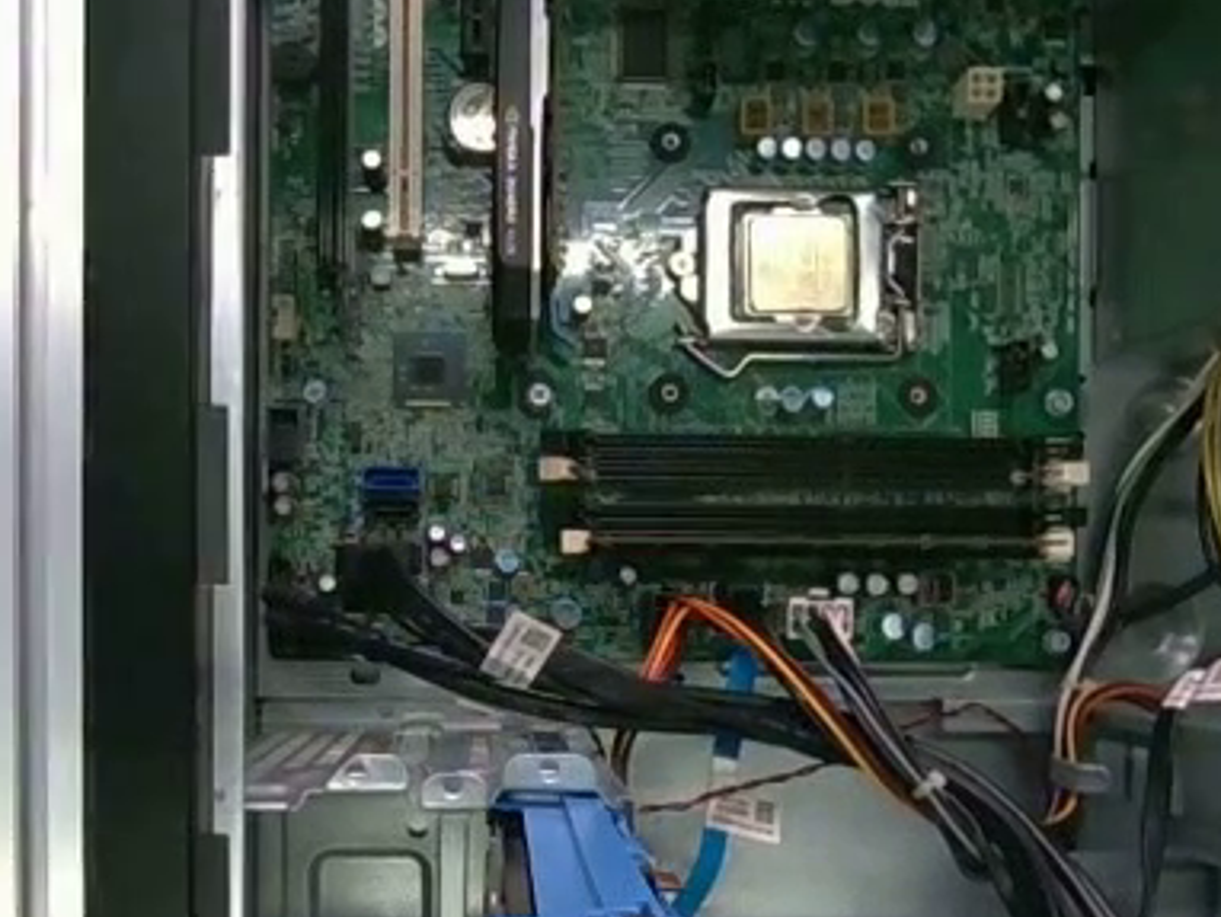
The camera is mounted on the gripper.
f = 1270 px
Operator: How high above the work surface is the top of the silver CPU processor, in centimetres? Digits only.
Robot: 2.4
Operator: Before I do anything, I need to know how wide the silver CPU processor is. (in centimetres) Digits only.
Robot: 6.5
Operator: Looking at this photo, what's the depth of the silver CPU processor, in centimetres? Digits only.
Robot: 37.9
